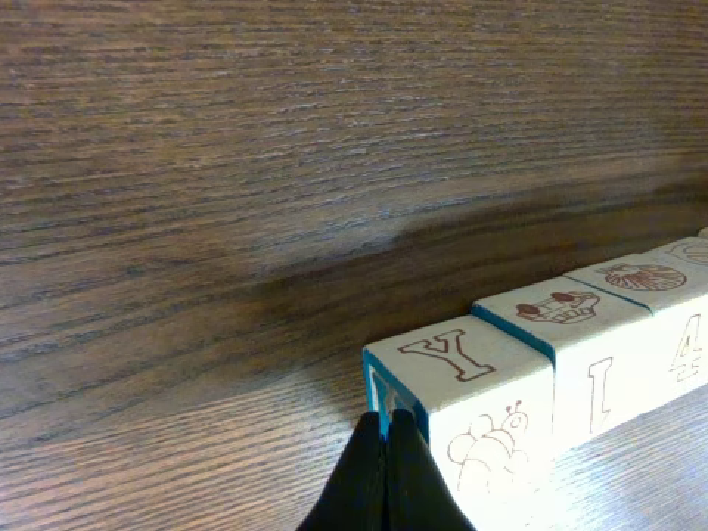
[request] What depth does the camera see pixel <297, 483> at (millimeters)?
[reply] 116 mm
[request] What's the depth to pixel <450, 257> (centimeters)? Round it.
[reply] 12 cm
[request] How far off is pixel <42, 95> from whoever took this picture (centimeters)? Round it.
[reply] 8 cm
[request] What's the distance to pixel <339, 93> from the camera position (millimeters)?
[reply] 96 mm
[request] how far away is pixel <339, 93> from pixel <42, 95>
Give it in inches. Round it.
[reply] 2 in
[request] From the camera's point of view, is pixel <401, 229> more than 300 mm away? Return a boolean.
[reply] false
